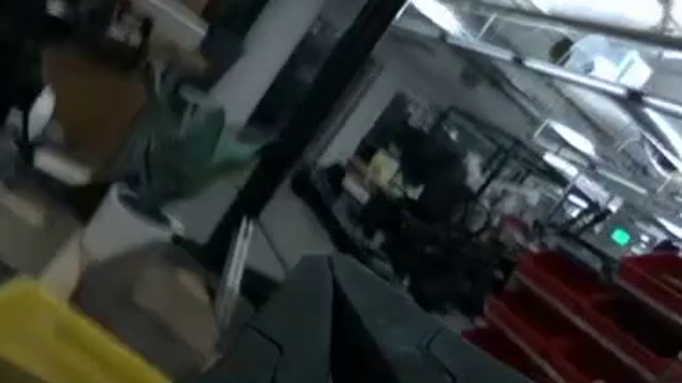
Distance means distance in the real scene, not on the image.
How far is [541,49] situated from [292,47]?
1911mm

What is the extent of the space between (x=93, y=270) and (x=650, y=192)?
4.73 m

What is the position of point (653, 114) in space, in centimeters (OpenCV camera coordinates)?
(223.3, -55.6, 444.8)

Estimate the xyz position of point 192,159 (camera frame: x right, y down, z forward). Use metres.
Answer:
(-0.176, -0.037, 0.675)

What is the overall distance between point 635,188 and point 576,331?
86.29 inches

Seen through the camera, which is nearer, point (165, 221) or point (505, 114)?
point (165, 221)

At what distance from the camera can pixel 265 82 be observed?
4.55m

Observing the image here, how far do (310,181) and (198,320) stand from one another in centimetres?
43.8

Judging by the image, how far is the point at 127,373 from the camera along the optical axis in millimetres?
456

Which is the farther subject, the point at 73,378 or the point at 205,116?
the point at 205,116

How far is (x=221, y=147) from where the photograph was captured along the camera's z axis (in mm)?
667

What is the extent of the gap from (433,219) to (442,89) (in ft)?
13.30

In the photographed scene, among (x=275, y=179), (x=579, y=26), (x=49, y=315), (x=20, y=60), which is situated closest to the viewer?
(x=49, y=315)

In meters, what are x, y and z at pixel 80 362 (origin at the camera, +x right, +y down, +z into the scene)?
(-0.211, 0.139, 0.455)

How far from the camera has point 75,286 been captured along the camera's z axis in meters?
0.61

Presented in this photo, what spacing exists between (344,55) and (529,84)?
4.26m

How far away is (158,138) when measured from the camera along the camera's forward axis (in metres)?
0.67

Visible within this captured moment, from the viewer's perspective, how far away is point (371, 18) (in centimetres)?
77.5

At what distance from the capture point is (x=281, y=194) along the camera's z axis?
2.763 feet

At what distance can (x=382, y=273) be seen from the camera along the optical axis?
0.90m

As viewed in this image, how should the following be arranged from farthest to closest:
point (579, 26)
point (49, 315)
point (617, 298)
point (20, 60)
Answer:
point (579, 26)
point (617, 298)
point (20, 60)
point (49, 315)

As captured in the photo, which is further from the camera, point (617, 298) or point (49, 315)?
point (617, 298)

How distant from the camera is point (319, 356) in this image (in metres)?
0.07
